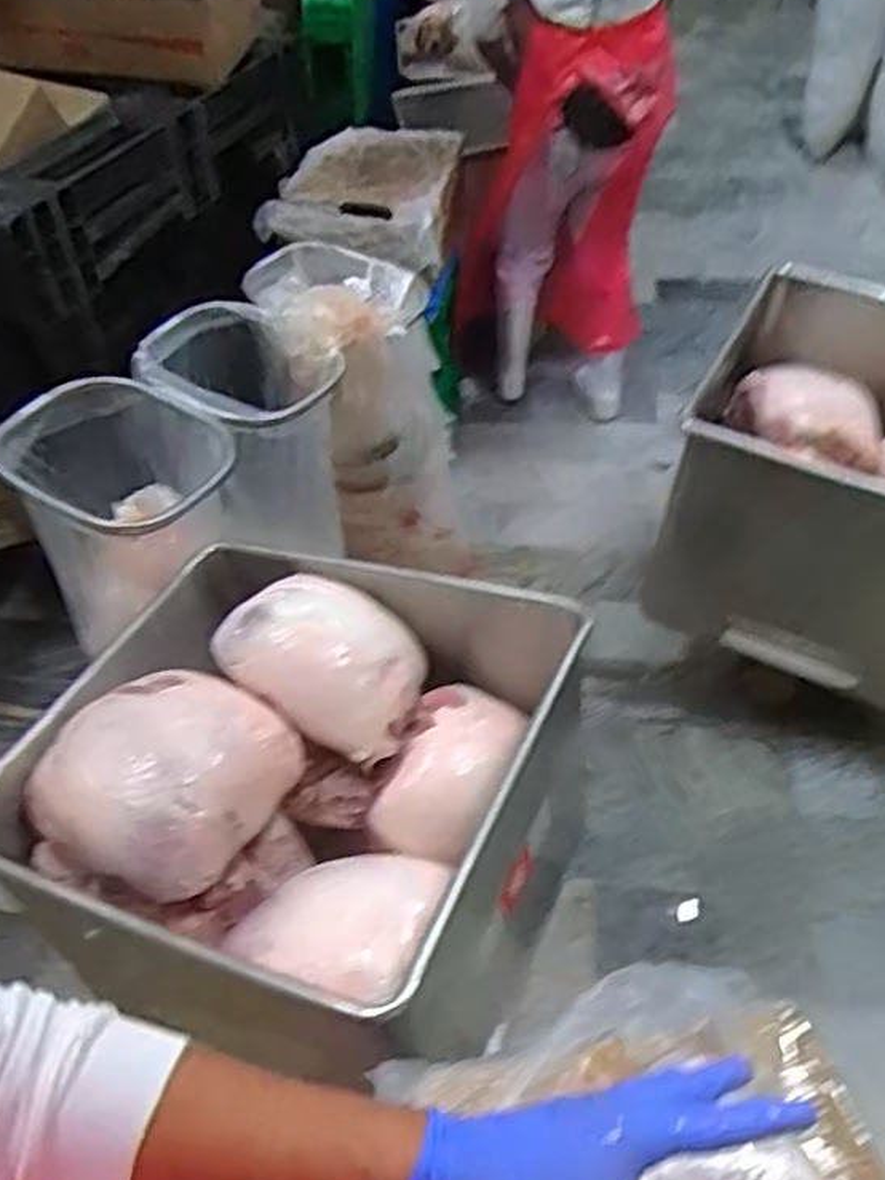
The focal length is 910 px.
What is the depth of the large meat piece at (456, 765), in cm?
135.3
